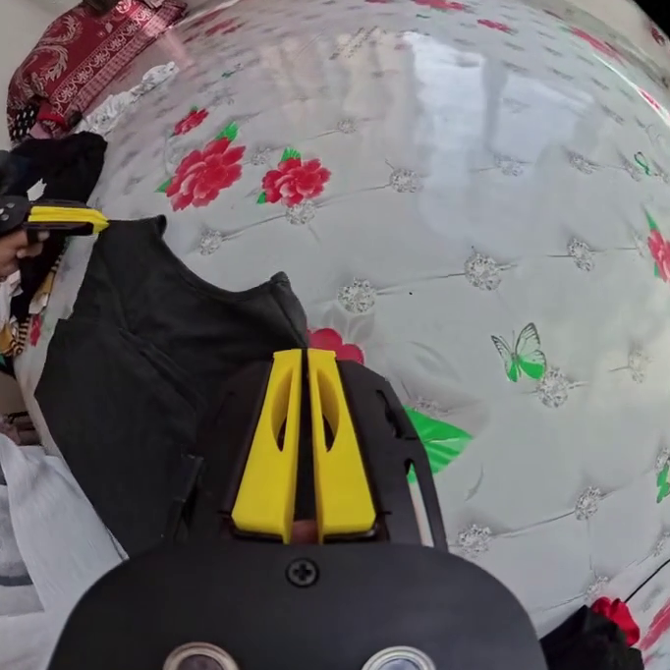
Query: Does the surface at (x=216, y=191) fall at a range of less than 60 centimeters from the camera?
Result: yes
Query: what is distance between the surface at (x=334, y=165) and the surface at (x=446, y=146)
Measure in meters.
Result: around 0.134 meters
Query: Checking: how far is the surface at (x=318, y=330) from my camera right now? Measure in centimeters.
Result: around 25.5 centimeters
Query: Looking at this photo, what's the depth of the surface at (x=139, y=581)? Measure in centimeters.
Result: around 3.1 centimeters
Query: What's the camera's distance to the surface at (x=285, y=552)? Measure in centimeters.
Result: around 4.3 centimeters
